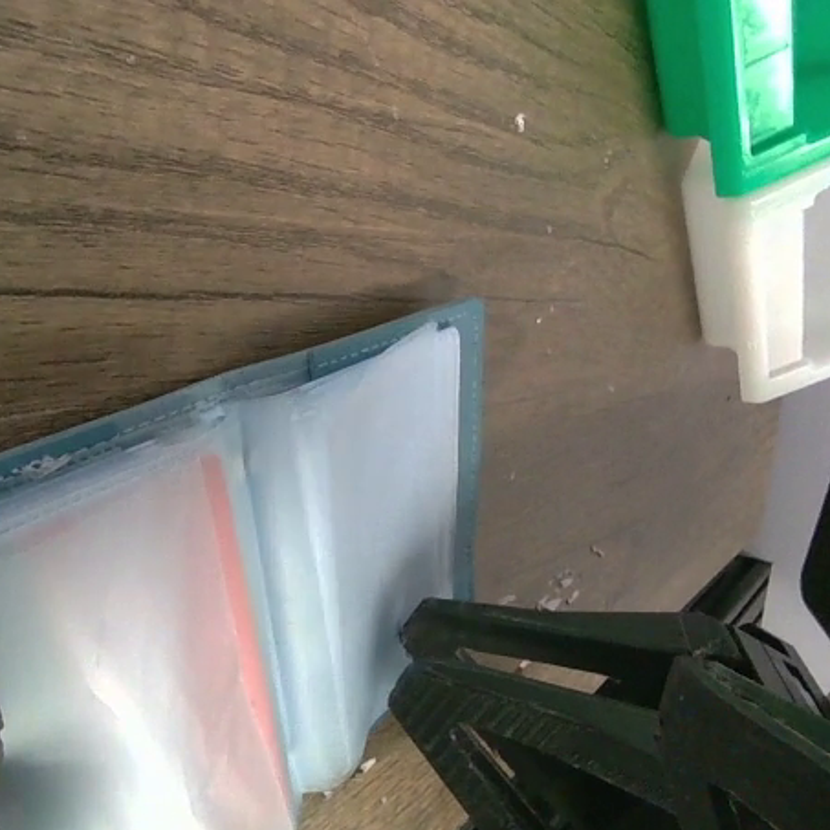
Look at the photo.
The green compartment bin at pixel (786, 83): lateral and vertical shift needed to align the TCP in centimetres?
Move 15 cm to the right and 8 cm up to align with the green compartment bin.
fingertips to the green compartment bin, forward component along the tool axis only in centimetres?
19 cm more.
